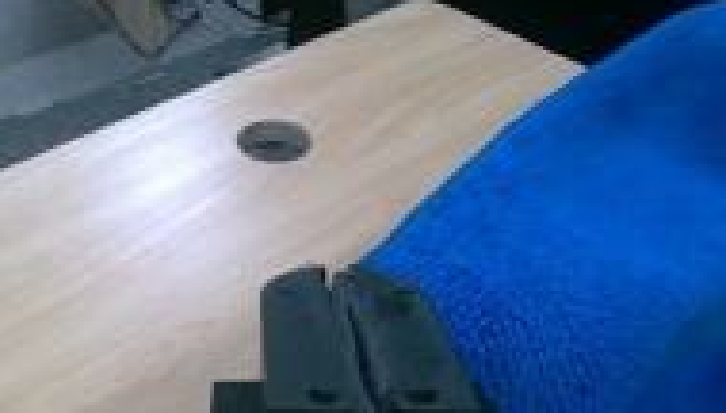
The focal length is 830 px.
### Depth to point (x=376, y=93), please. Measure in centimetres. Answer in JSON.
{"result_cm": 61.3}

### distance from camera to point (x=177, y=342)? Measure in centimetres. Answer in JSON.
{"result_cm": 40.5}

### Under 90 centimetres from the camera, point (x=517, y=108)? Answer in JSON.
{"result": true}

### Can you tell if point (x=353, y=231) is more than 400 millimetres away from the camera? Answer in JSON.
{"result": true}

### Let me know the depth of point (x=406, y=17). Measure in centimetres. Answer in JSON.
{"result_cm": 71.6}

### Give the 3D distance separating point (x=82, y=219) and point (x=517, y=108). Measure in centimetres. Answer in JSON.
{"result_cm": 31.5}

